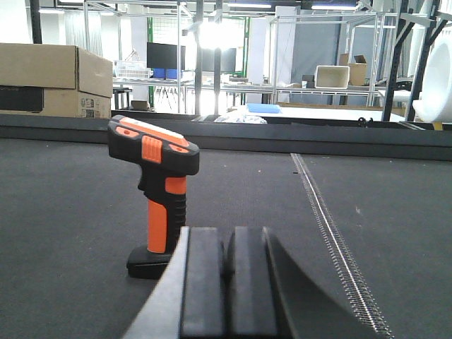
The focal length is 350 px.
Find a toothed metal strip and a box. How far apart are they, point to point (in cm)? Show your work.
Toothed metal strip: pixel (364, 307), depth: about 37.7 cm
Box: pixel (49, 66), depth: about 107.6 cm
Difference across the image: about 80.9 cm
Depth difference = 107.6 - 37.7 = 69.9 cm
Straight-line distance = sqrt(difference across the image^2 + depth difference^2) = sqrt(80.9^2 + 69.9^2) = 106.9 cm
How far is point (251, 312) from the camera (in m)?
0.080
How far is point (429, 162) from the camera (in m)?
0.979
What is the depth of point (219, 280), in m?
0.090
